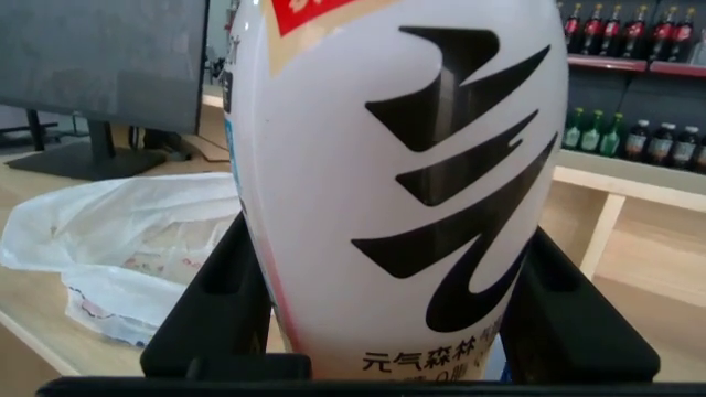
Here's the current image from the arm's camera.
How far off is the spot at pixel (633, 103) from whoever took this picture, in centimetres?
about 179.1 centimetres
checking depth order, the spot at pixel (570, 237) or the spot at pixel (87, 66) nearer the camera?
the spot at pixel (570, 237)
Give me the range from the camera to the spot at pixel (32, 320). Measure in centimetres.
about 38.7 centimetres
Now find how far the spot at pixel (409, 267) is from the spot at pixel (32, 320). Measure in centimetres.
about 49.1 centimetres
